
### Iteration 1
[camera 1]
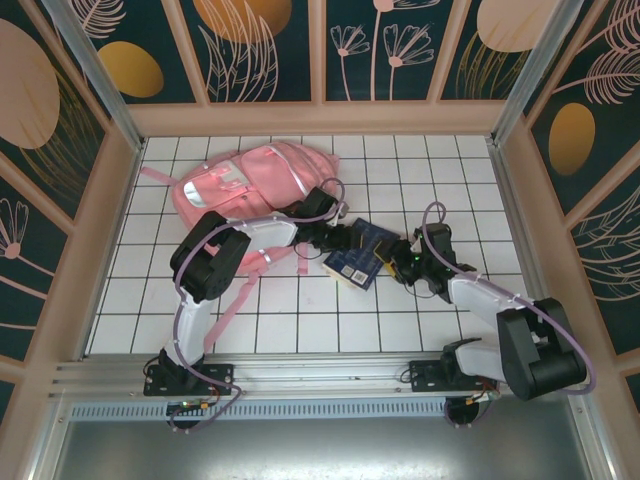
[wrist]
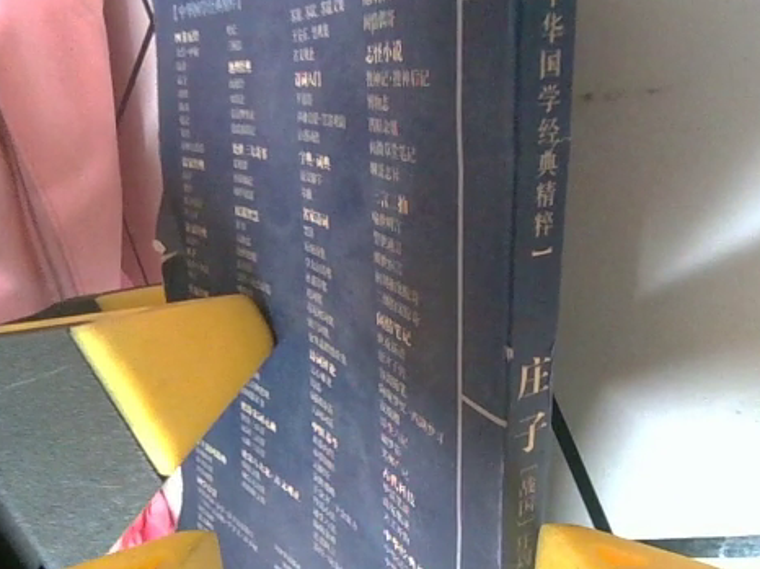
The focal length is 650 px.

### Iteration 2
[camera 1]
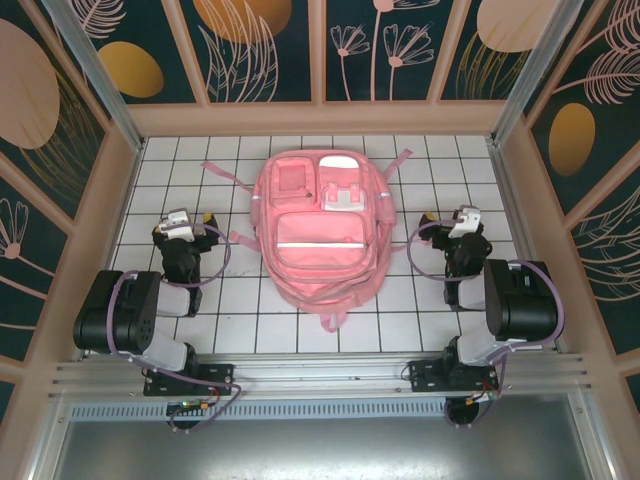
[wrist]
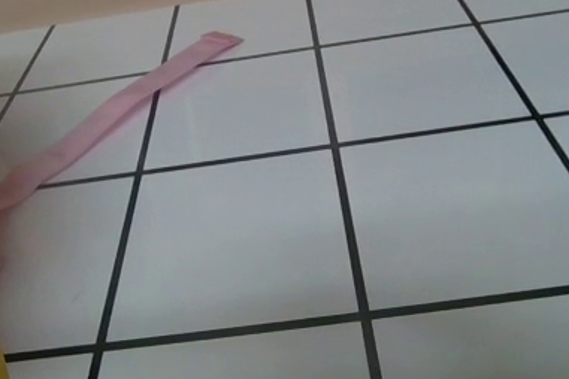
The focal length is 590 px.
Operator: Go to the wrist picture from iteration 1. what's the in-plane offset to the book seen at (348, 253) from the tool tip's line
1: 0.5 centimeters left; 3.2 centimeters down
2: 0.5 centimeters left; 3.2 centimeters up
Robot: 2
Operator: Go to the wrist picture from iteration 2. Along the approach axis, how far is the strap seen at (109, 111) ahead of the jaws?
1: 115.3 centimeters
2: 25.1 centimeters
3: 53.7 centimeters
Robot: 2
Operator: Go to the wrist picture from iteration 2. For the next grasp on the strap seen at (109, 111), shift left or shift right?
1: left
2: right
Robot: 1
